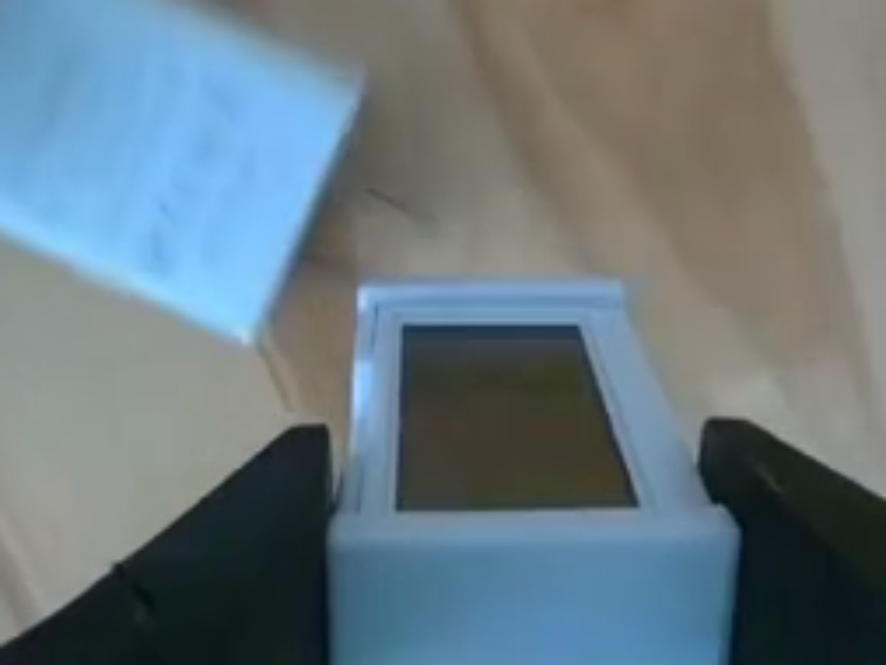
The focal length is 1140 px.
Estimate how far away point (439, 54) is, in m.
0.160
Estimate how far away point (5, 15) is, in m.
0.135
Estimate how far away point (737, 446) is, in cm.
9.7
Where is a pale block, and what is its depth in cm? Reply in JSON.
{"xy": [138, 138], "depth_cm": 13.9}
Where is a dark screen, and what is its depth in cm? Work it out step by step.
Location: (513, 453)
Edges: (400, 418), (607, 418)
Span in the image = 607 − 400 = 207 px
Actual span ≈ 2.0 cm
Distance = focal length × actual span / span in the image = 1140 × 2.0 / 207 = 11.0 cm
